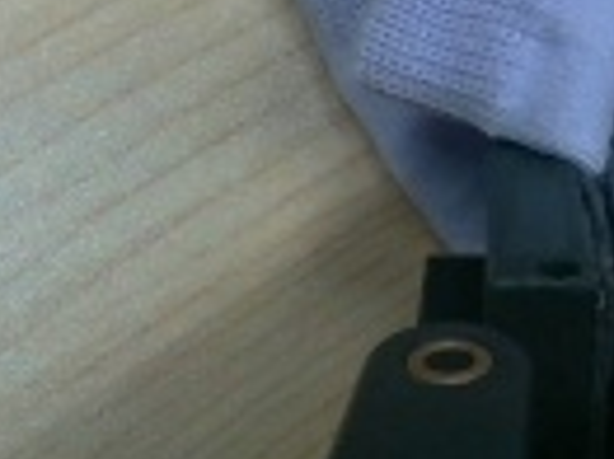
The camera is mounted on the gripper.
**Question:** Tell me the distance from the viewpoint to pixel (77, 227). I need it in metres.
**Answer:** Roughly 0.109 m.

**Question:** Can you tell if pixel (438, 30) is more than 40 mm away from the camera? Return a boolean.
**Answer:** true

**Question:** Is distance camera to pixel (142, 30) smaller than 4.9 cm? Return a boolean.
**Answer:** false

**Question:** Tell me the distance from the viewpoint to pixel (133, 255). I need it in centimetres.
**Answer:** 10.8 cm.

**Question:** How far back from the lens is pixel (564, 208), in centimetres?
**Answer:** Approximately 8.1 cm.

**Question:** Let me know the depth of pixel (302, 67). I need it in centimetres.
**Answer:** Roughly 11.5 cm.

